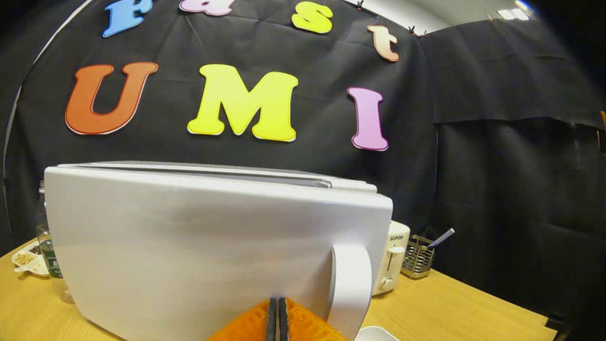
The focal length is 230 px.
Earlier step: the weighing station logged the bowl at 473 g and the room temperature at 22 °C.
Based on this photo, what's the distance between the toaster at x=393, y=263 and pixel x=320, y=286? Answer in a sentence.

As the crow flies, the toaster at x=393, y=263 to pixel x=320, y=286 is 28.9 cm.

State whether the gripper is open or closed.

It looks closed.

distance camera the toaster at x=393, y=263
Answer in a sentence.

The camera's distance to the toaster at x=393, y=263 comes out to 36.1 cm.

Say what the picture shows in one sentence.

The picture shows a big silver appliance on a wooden table in front of a black curtain with colourful letters on it.

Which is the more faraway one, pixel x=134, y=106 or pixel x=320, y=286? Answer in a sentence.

Measured from the camera, the farther of pixel x=134, y=106 and pixel x=320, y=286 is pixel x=134, y=106.

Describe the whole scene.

A large silver appliance with a pale vertical handle stands on a light wooden table, with a cream-coloured appliance and a metal mesh holder to its right and a bottle to its left. Behind it hangs a black curtain decorated with colourful letters. Orange gripper parts with dark fingers show at the bottom edge.

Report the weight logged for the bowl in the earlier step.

The bowl was logged at 473 g.

